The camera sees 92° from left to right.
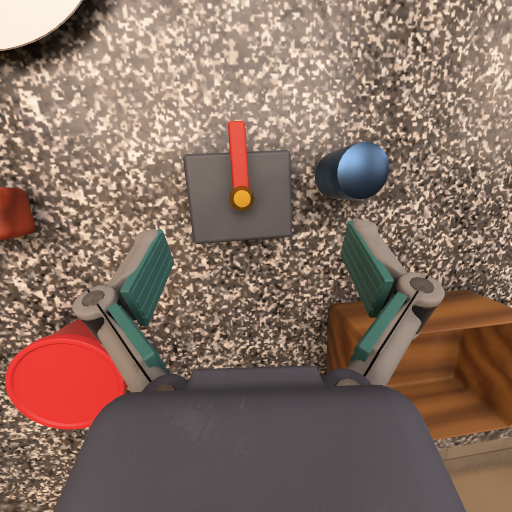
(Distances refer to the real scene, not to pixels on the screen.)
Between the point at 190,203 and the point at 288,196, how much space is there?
0.112 metres

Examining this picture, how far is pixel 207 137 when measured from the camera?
0.272 metres

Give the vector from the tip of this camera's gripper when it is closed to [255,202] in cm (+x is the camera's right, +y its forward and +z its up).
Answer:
(0.0, 14.6, 5.4)

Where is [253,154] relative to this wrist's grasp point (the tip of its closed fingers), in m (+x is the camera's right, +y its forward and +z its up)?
(-0.003, 0.133, 0.104)

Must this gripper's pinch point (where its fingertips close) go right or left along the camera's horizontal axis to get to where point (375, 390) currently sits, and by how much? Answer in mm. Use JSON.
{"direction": "right", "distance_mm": 26}

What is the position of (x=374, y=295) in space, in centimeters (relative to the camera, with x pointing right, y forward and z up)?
(4.9, 10.1, -1.6)

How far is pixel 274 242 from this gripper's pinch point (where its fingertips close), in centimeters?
17.8

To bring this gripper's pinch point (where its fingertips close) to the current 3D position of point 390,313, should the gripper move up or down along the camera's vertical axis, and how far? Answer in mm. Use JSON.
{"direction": "down", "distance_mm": 27}

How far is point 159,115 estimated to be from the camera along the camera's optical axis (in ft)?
0.858

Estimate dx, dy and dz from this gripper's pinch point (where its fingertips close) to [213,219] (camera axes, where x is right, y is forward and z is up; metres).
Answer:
(-0.049, 0.146, 0.034)

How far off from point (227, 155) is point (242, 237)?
9.2 centimetres

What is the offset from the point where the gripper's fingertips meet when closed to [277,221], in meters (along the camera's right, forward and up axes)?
(0.026, 0.155, 0.033)

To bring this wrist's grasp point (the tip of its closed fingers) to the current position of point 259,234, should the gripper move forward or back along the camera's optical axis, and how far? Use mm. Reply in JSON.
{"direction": "forward", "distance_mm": 157}

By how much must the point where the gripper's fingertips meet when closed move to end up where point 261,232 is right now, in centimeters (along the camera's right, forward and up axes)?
(0.7, 15.6, 2.0)

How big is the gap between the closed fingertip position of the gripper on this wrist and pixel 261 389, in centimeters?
8.9

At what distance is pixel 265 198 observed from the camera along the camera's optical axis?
0.928 feet

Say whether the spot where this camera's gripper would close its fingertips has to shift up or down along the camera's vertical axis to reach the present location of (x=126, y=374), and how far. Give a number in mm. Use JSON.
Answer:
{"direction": "down", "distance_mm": 46}

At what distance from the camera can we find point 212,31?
0.248m

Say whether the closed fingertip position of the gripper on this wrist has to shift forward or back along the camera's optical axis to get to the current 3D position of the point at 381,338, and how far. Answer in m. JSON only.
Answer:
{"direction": "back", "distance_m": 0.061}

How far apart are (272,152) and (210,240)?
122 millimetres
